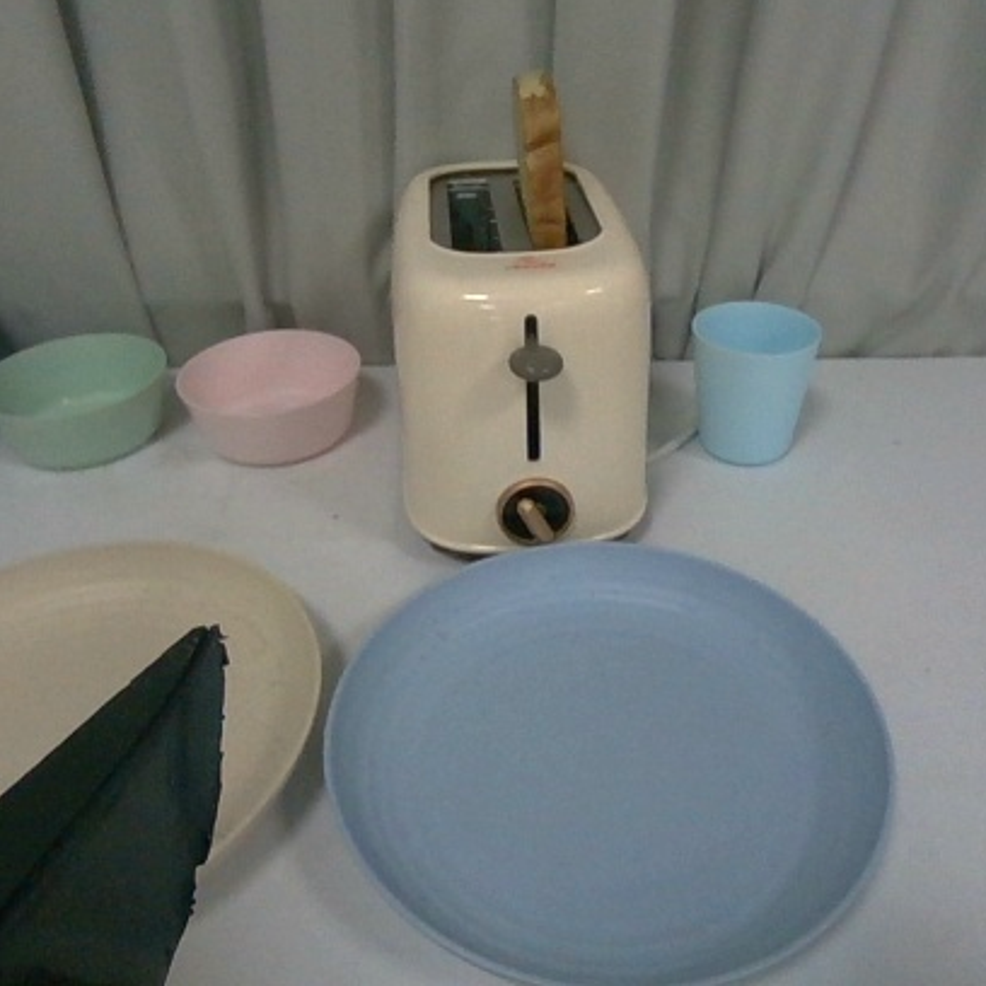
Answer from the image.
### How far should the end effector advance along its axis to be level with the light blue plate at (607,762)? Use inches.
around 8 in

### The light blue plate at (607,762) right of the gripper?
yes

